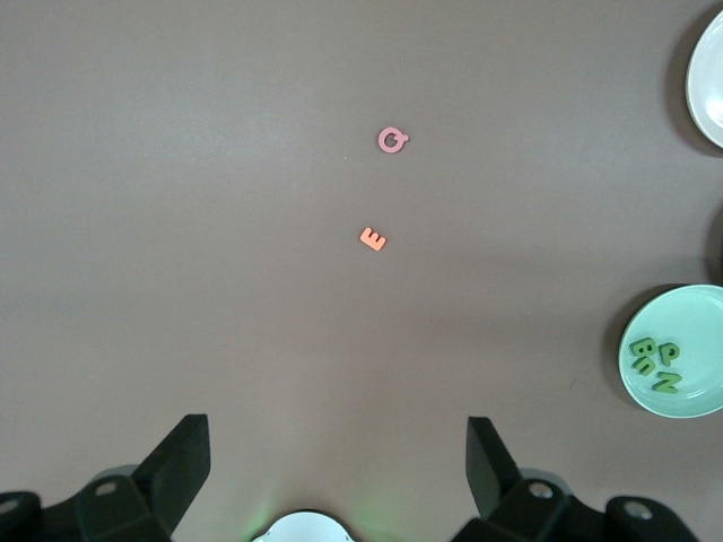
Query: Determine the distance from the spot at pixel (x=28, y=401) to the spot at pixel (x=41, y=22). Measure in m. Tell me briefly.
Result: My estimate is 0.545 meters.
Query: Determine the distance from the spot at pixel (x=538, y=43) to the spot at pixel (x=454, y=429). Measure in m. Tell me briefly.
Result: My estimate is 0.551 meters.
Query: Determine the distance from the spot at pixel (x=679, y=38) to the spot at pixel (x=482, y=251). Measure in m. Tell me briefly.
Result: My estimate is 0.360 meters.
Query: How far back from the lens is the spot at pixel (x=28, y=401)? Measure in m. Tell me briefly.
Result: Looks like 0.673 meters.
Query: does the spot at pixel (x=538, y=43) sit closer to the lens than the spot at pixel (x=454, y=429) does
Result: Yes
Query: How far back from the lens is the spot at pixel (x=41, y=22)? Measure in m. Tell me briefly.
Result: 0.565 meters or so.
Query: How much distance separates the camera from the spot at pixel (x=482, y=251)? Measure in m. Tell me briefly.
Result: Depth: 0.612 meters.
